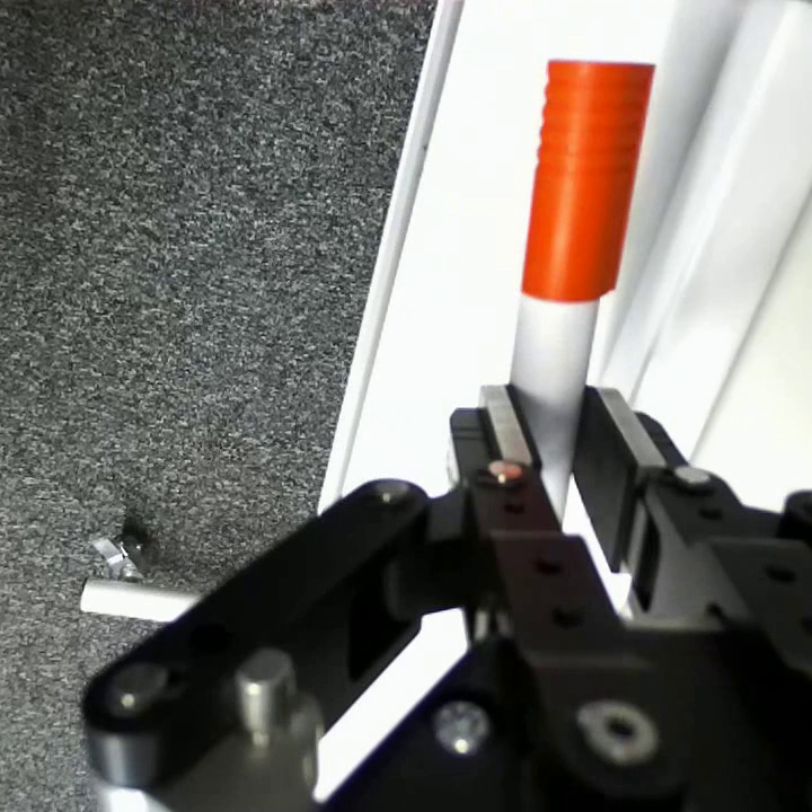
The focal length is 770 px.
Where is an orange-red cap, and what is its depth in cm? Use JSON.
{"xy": [598, 91], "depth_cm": 14.1}
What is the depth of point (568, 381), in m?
0.17
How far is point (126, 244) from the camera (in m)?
0.88
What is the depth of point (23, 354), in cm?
92.8
